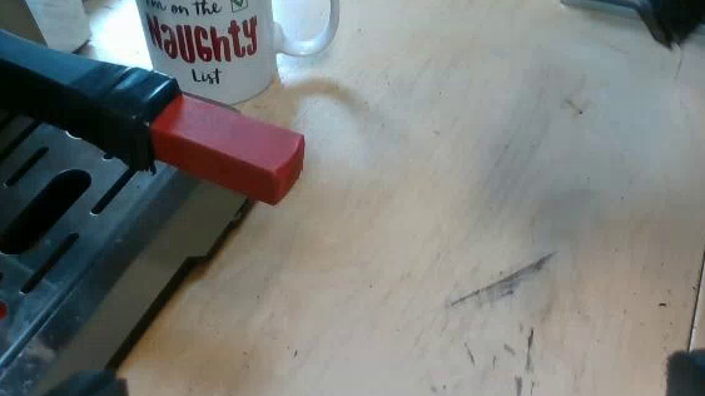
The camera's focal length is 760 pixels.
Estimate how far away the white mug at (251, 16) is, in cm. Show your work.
Actual size ≈ 12.2 cm
Endpoints: (139, 16), (338, 16)
Size in pixels = 338 - 139 = 199 px
Distance = focal length * actual size / size in pixels = 760 * 12.2 / 199 = 46.6 cm
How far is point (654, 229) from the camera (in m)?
0.427
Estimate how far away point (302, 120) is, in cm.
48.2
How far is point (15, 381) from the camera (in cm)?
29.5
